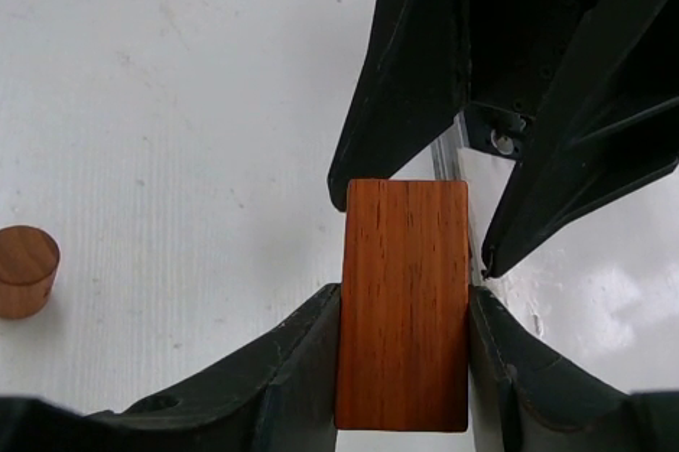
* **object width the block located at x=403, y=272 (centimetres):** 2.9
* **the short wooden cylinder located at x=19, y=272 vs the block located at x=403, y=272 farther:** short wooden cylinder
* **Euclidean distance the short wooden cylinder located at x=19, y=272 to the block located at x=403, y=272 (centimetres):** 20.5
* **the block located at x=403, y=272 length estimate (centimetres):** 5.8
